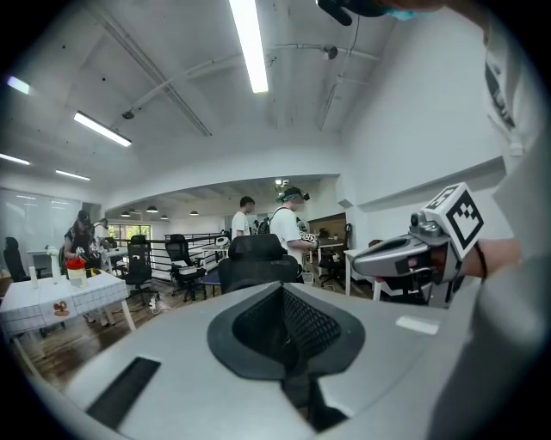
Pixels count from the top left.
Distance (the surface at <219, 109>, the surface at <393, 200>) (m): 3.34
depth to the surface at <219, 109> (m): 1.97
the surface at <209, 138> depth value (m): 2.56
